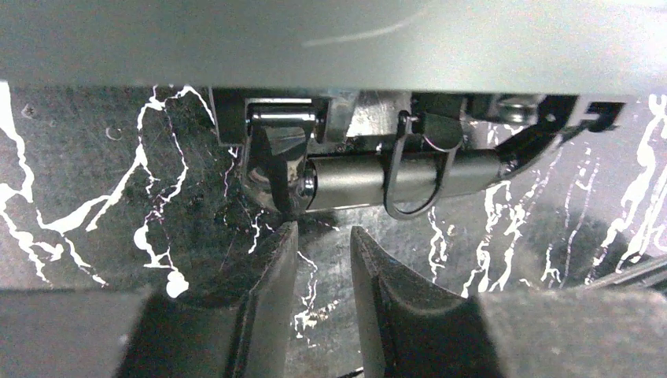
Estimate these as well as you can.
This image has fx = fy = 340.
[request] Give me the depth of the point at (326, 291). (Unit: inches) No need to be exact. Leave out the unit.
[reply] 7
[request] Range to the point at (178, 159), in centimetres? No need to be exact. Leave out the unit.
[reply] 12
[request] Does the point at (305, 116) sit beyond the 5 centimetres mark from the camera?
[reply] Yep.
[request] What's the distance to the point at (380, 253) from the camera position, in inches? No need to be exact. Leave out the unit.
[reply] 4
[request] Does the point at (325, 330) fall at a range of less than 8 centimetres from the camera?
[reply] Nope.
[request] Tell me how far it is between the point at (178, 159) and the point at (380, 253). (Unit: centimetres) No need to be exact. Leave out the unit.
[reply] 8
